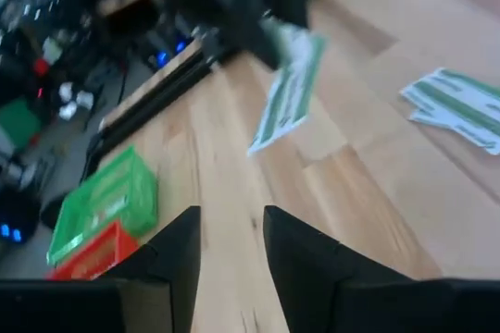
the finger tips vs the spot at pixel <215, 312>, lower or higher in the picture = higher
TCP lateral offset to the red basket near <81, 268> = 15.5 centimetres left
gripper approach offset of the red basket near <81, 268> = 18.8 centimetres
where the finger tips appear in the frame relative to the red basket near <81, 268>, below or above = above
